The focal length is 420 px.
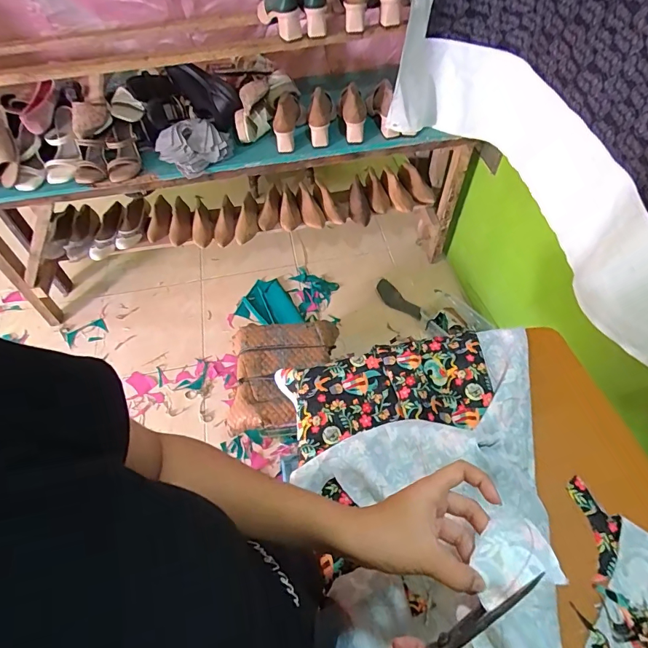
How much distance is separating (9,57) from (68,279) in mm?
826

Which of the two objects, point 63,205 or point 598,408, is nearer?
point 598,408

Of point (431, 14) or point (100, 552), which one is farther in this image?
point (431, 14)

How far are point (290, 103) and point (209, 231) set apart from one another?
634 mm

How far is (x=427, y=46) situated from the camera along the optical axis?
1.102 meters

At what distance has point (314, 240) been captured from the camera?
1.848 metres

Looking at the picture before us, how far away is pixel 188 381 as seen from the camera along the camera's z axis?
1.504m

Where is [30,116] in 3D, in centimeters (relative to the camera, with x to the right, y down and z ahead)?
(-81.1, -57.4, 113.4)

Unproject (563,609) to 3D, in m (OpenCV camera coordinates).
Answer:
(0.292, 0.346, 0.518)

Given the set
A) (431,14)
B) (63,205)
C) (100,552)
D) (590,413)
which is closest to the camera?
(100,552)

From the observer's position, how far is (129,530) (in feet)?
1.355

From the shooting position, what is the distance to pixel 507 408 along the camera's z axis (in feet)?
2.033

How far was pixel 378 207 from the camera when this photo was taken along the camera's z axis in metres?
1.635

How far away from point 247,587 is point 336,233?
1603 mm

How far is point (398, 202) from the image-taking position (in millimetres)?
1648

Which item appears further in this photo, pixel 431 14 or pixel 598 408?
pixel 431 14

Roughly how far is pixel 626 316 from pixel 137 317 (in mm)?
1597

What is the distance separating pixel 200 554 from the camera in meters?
0.422

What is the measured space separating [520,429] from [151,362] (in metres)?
1.316

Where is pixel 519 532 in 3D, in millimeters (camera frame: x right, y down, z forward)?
(158, 169, 343)

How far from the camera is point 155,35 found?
113.1 cm

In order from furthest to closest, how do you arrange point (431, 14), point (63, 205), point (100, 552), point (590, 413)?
point (63, 205) → point (431, 14) → point (590, 413) → point (100, 552)

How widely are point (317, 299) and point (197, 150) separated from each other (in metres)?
0.732
